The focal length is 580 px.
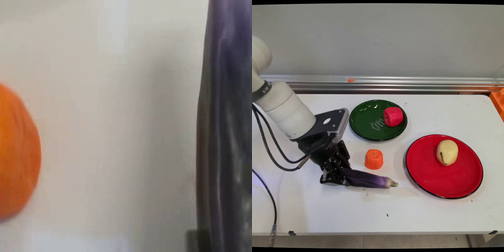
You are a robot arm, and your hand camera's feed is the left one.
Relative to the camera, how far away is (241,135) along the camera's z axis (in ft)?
0.546

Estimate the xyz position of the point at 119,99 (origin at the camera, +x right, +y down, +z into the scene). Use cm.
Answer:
(-0.3, -1.3, 28.9)

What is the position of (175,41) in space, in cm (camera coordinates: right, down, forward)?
(2.5, -4.3, 29.7)

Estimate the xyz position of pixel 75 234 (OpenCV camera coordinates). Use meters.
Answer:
(-0.023, 0.050, 0.271)

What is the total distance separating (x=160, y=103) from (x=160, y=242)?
0.224 feet

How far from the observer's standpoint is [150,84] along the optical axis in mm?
291

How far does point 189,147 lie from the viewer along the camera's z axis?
0.924ft

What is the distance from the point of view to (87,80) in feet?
0.956

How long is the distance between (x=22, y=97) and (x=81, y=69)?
0.032 meters

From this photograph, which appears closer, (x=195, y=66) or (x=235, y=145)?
(x=235, y=145)

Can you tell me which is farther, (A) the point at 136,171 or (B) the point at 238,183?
(A) the point at 136,171

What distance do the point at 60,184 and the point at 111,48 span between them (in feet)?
0.240

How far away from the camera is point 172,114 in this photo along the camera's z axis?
28.7 cm

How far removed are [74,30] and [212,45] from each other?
13.6 cm

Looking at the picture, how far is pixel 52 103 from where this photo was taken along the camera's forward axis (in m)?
0.288

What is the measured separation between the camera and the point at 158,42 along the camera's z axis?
0.297 meters

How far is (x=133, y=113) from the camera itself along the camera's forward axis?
28.7cm

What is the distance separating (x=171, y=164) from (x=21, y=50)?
0.093 metres

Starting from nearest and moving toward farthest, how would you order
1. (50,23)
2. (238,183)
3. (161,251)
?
(238,183) < (161,251) < (50,23)

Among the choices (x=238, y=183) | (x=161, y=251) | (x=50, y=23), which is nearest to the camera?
(x=238, y=183)

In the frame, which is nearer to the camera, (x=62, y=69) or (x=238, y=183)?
(x=238, y=183)

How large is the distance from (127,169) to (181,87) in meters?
0.049

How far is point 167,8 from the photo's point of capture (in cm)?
30.2
